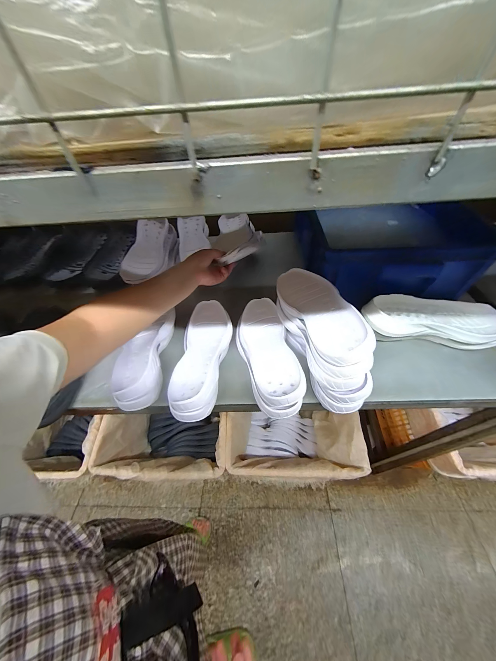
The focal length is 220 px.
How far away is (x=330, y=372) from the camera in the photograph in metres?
0.35

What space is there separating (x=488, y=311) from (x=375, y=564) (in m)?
1.13

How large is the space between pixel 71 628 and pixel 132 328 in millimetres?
308

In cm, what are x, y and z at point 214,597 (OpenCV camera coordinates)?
(-13.7, 107.5, 89.3)

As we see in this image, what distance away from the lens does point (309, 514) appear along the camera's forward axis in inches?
40.84

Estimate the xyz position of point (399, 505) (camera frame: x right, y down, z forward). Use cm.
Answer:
(73.0, 83.9, 106.8)

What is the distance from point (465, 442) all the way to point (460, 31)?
858 millimetres

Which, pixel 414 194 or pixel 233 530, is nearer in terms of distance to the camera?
pixel 414 194

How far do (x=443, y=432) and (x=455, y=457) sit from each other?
0.634 ft

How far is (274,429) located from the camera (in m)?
1.06

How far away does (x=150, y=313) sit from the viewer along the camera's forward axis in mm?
391

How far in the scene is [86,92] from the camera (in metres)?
0.11

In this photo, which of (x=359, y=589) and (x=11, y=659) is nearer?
(x=11, y=659)

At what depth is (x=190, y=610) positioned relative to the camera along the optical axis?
34.8 cm

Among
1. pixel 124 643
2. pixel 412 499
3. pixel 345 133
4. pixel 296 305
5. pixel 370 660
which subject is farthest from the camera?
pixel 412 499

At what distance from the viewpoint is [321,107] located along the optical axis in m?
0.11

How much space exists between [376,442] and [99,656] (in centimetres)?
130.7

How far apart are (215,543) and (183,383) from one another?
103.8 centimetres

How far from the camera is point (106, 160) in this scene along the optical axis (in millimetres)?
131

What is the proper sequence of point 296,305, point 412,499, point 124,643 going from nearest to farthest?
1. point 124,643
2. point 296,305
3. point 412,499

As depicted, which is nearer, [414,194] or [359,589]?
[414,194]

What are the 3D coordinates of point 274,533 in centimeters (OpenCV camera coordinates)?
(12.1, 91.8, 100.4)

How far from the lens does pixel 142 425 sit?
106.8 cm
